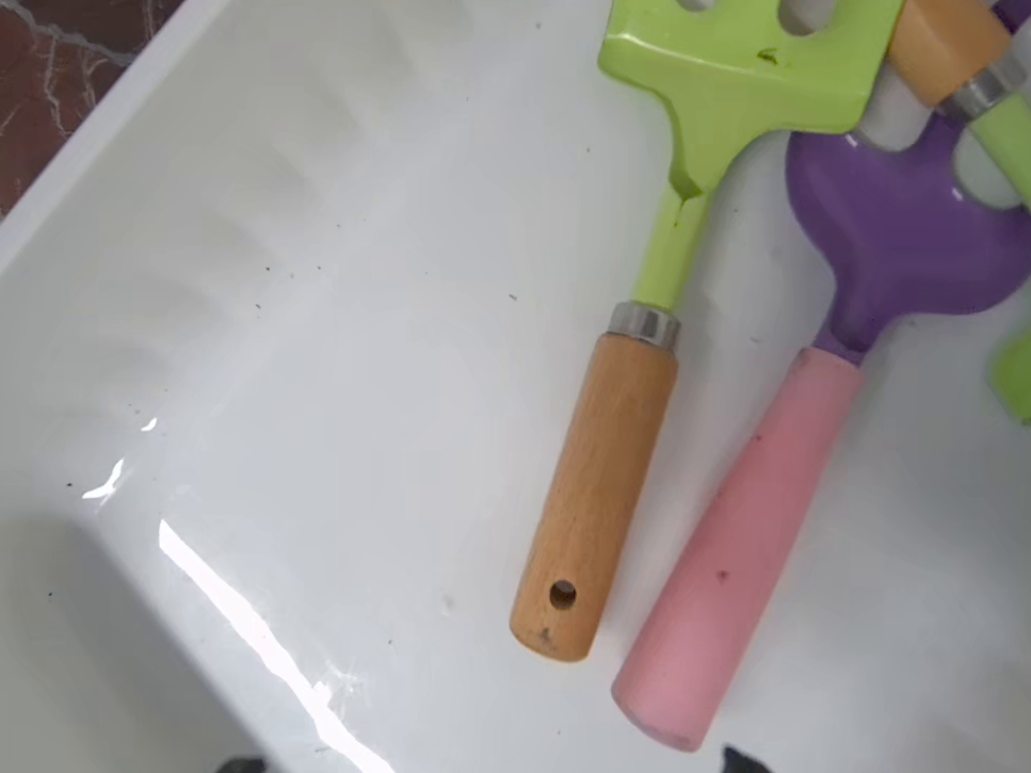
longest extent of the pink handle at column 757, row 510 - 10 centimeters
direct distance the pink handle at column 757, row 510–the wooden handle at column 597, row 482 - 4 centimeters
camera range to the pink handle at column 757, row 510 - 18 centimeters
